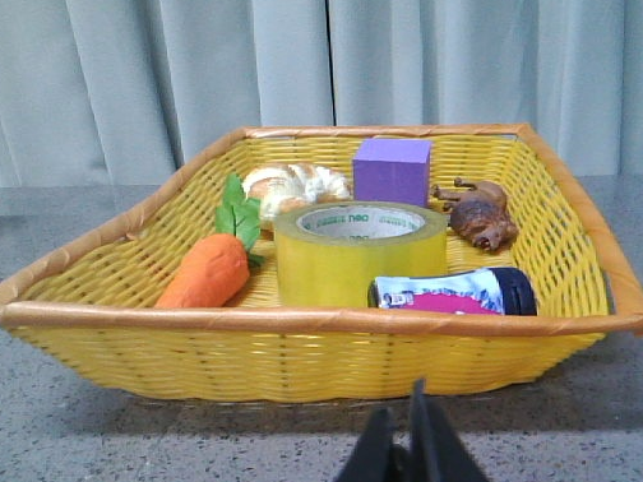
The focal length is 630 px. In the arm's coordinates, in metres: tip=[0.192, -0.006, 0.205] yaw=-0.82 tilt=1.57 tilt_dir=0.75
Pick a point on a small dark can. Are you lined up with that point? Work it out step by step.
Small dark can: pixel (457, 293)
Where the gripper would land if lowered straight down: below the image
Offset right in the image ≈ 0.023 m
Offset up in the image ≈ 0.185 m
Image right, in the arm's axes = (cos(yaw), sin(yaw)) = (cos(-0.82), sin(-0.82)) = (0.682, -0.731)
Image up, in the arm's axes = (-sin(yaw), cos(yaw)) = (0.731, 0.682)
Move = offset right · image right + offset up · image up = 0.023 · (0.682, -0.731) + 0.185 · (0.731, 0.682) = (0.151, 0.109) m
Target = tip + move = (0.192, -0.006) + (0.151, 0.109) = (0.343, 0.103) m
Length of the move = √(0.151² + 0.109²) = 0.186 m
Lined up (within 0.02 m)? 0.186 ≥ 0.02, so no
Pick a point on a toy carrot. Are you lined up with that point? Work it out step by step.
Toy carrot: pixel (206, 270)
Where the gripper would land if lowered straight down: below the image
Offset right in the image ≈ -0.124 m
Offset up in the image ≈ 0.265 m
Image right, in the arm's axes = (cos(yaw), sin(yaw)) = (cos(-0.82), sin(-0.82)) = (0.682, -0.731)
Image up, in the arm's axes = (-sin(yaw), cos(yaw)) = (0.731, 0.682)
Move = offset right · image right + offset up · image up = -0.124 · (0.682, -0.731) + 0.265 · (0.731, 0.682) = (0.109, 0.271) m
Target = tip + move = (0.192, -0.006) + (0.109, 0.271) = (0.301, 0.265) m
Length of the move = √(0.109² + 0.271²) = 0.292 m
Lined up (within 0.02 m)? 0.292 ≥ 0.02, so no
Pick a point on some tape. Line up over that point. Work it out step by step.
Tape: pixel (359, 250)
Where the gripper would land if lowered straight down: below the image
Offset right in the image ≈ -0.027 m
Offset up in the image ≈ 0.239 m
Image right, in the arm's axes = (cos(yaw), sin(yaw)) = (cos(-0.82), sin(-0.82)) = (0.682, -0.731)
Image up, in the arm's axes = (-sin(yaw), cos(yaw)) = (0.731, 0.682)
Move = offset right · image right + offset up · image up = -0.027 · (0.682, -0.731) + 0.239 · (0.731, 0.682) = (0.156, 0.183) m
Target = tip + move = (0.192, -0.006) + (0.156, 0.183) = (0.348, 0.177) m
Length of the move = √(0.156² + 0.183²) = 0.240 m
Lined up already (within 0.02 m)? 0.240 ≥ 0.02, so no
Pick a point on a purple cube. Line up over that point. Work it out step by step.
Purple cube: pixel (393, 170)
Where the gripper would land if lowered straight down: below the image
Offset right in the image ≈ -0.008 m
Offset up in the image ≈ 0.408 m
Image right, in the arm's axes = (cos(yaw), sin(yaw)) = (cos(-0.82), sin(-0.82)) = (0.682, -0.731)
Image up, in the arm's axes = (-sin(yaw), cos(yaw)) = (0.731, 0.682)
Move = offset right · image right + offset up · image up = -0.008 · (0.682, -0.731) + 0.408 · (0.731, 0.682) = (0.293, 0.284) m
Target = tip + move = (0.192, -0.006) + (0.293, 0.284) = (0.485, 0.278) m
Length of the move = √(0.293² + 0.284²) = 0.408 m
Lined up already (within 0.02 m)? 0.408 ≥ 0.02, so no
